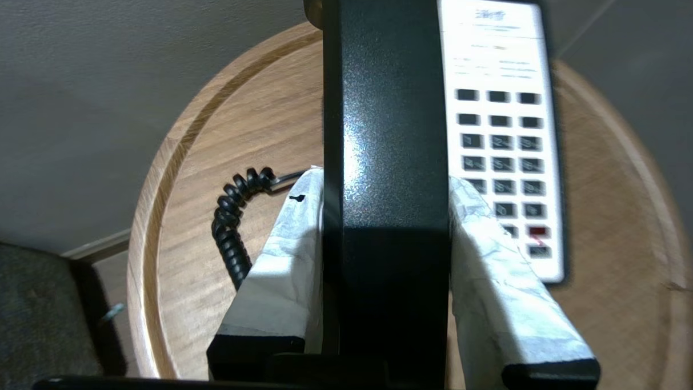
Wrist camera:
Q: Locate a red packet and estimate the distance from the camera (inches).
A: I'd need a view that shows the red packet, and this one doesn't.
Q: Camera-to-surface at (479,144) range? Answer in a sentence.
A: Relative to the camera, the surface at (479,144) sits at a depth of 9.6 in.
